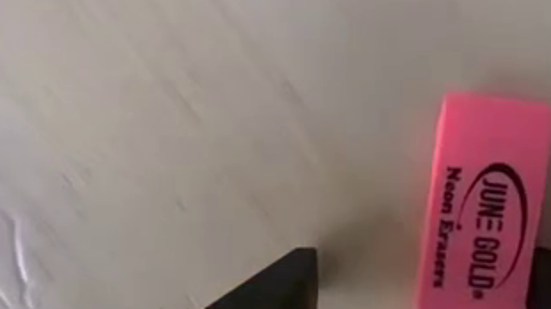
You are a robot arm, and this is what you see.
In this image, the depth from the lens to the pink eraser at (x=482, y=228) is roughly 9.4 cm.
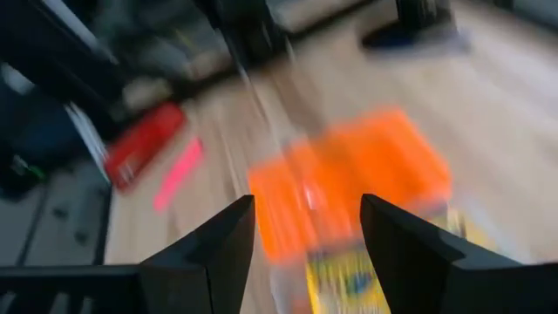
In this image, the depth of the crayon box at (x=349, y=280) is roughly 29.1 cm.
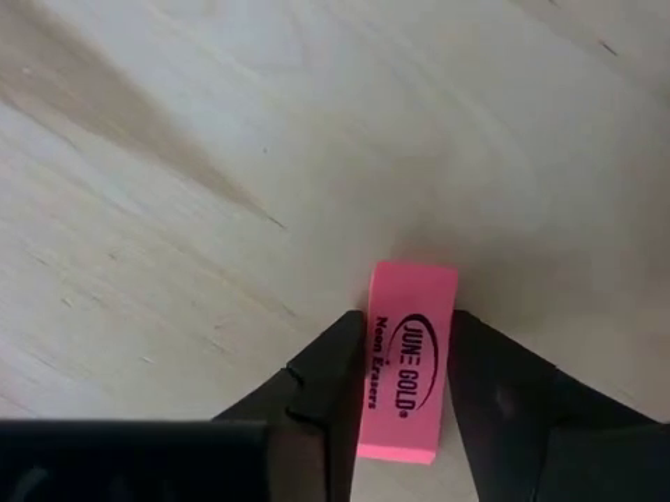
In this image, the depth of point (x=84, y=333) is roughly 11.5 cm.
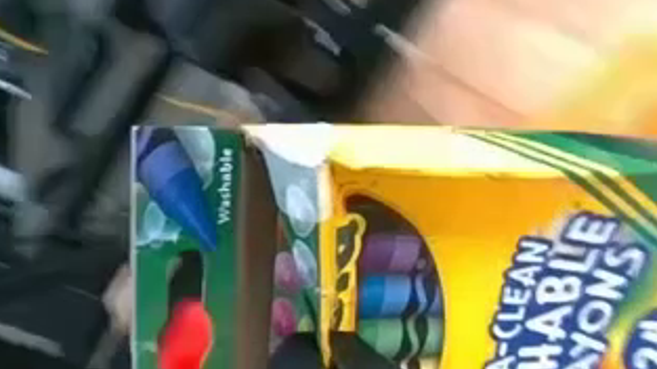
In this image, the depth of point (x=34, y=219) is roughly 87.2 cm.
